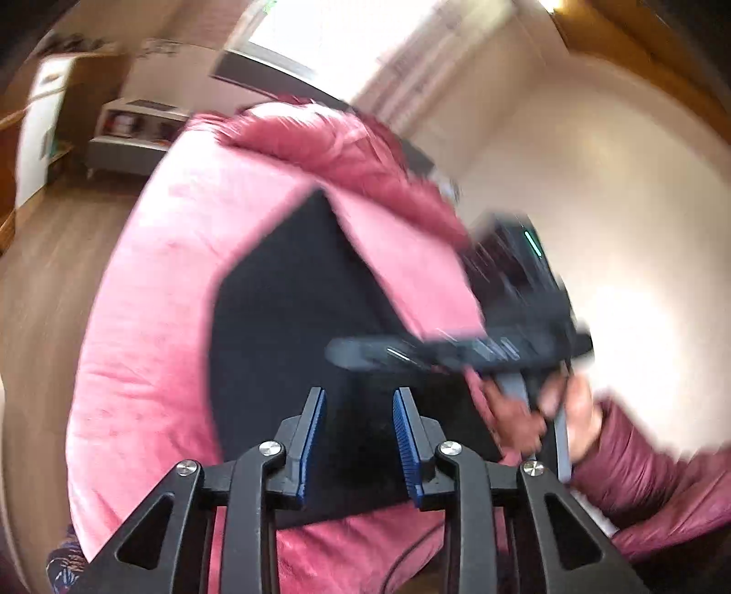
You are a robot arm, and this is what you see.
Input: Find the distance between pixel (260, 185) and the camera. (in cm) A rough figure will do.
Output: Maybe 69 cm.
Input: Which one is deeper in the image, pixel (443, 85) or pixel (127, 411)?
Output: The more distant is pixel (443, 85).
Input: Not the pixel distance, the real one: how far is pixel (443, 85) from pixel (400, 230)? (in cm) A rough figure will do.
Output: I get 152 cm.
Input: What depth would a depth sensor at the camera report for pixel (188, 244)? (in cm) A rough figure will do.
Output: Roughly 38 cm from the viewpoint.
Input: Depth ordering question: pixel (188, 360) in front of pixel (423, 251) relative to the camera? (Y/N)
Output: Y
